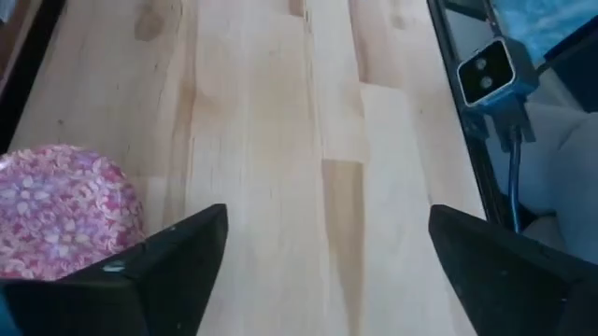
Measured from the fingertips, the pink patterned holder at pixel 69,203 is 10.3 centimeters away.
